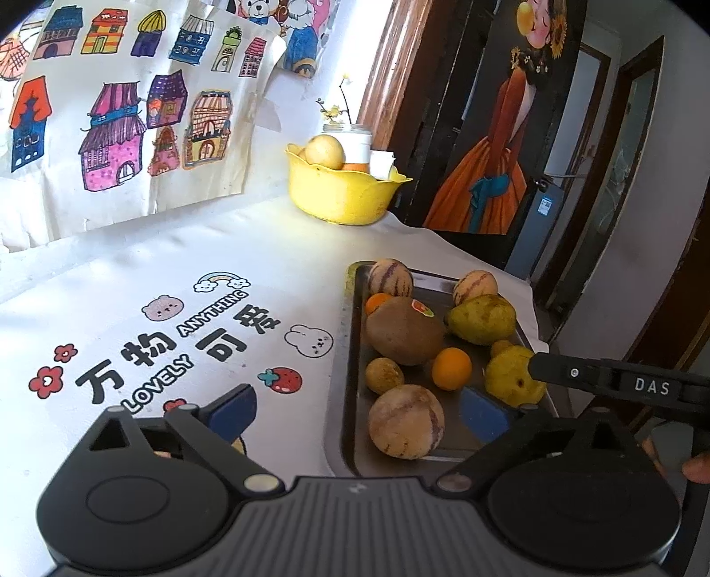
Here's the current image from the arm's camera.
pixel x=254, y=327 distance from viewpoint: 0.266 meters
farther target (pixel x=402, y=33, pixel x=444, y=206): pixel x=444, y=206
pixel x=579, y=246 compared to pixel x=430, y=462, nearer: pixel x=430, y=462
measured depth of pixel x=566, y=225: 1.971 meters
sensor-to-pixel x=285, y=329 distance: 0.275 meters
